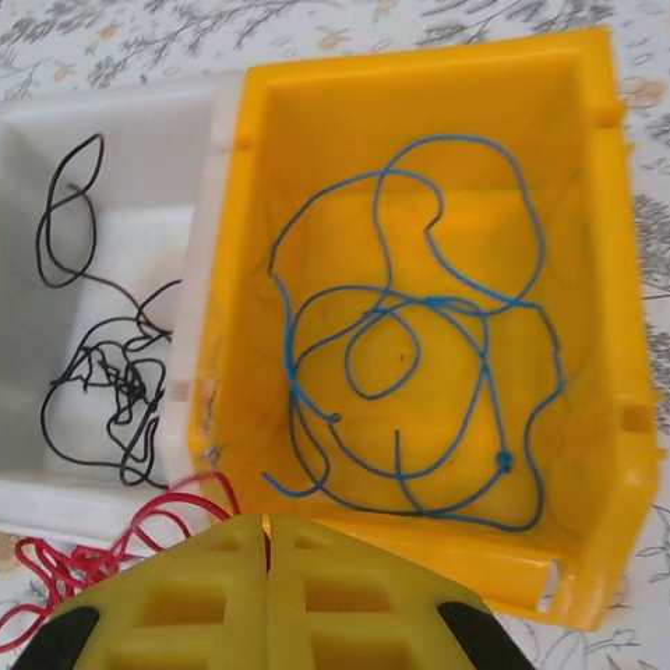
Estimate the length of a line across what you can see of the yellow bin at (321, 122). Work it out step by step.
Physical size ≈ 12.4 cm
Edge pixels: (197, 370), (642, 323)
Size in the image = sqrt((642 - 197)^2 + (370 - 323)^2) = 447 px
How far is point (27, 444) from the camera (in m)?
0.26
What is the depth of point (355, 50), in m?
0.29
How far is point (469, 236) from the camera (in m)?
0.23
